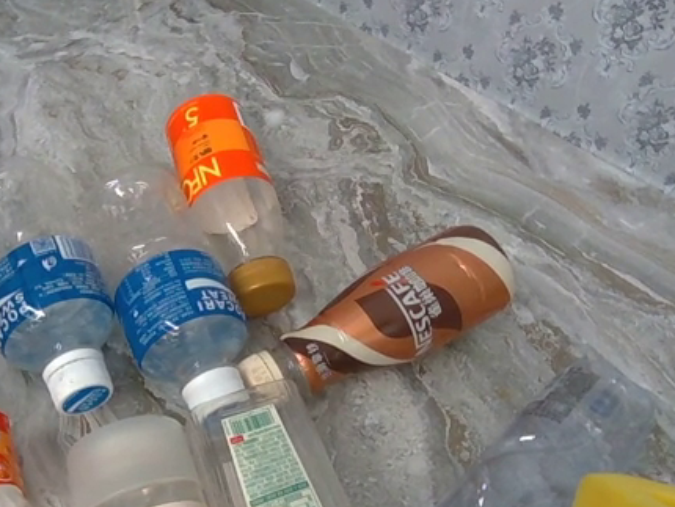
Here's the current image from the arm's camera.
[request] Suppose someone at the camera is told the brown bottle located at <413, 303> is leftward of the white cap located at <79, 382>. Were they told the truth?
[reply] no
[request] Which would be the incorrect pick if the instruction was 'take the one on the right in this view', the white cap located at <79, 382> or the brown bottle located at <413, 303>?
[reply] the white cap
